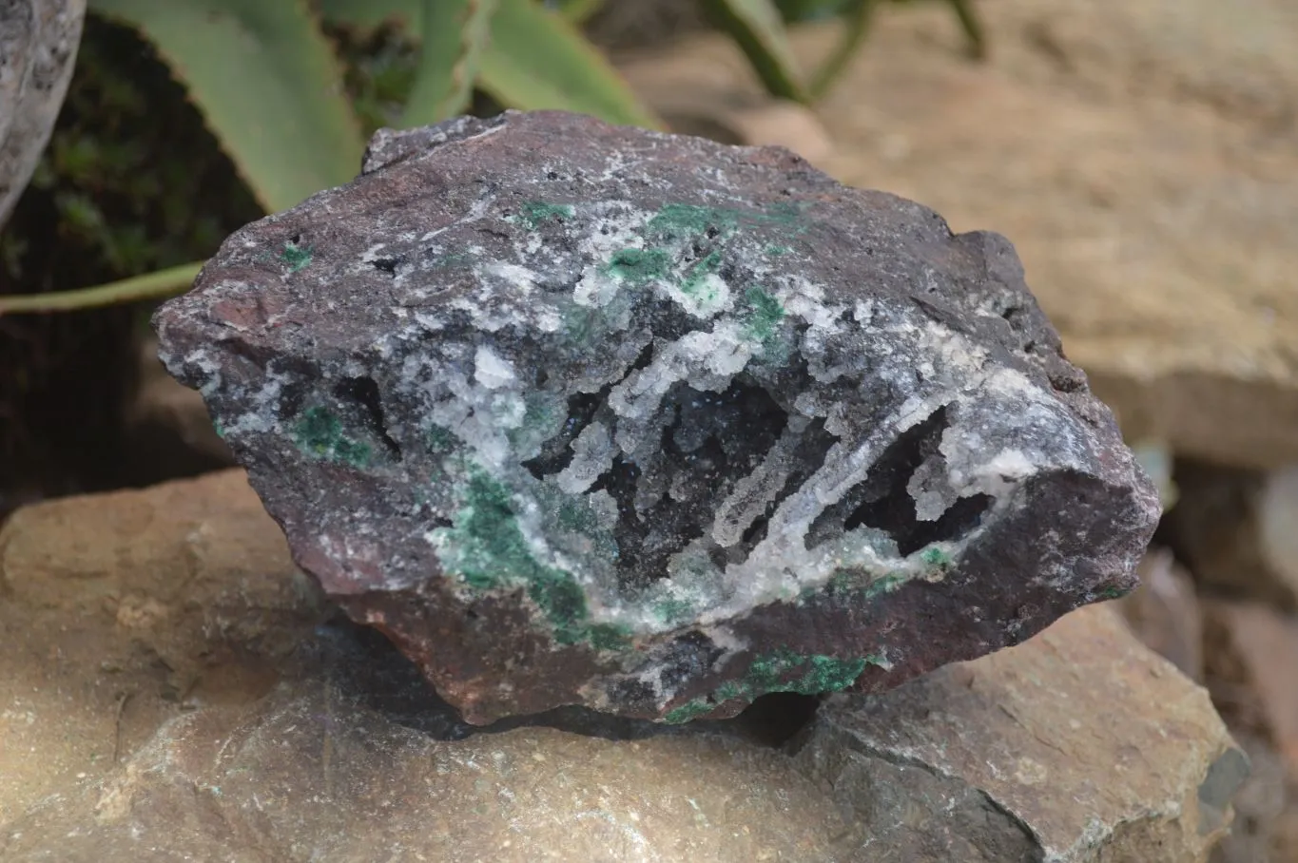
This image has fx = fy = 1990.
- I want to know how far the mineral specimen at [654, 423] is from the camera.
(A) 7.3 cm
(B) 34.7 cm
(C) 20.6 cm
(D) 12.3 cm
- B
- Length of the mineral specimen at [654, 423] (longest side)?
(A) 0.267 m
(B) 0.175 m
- B
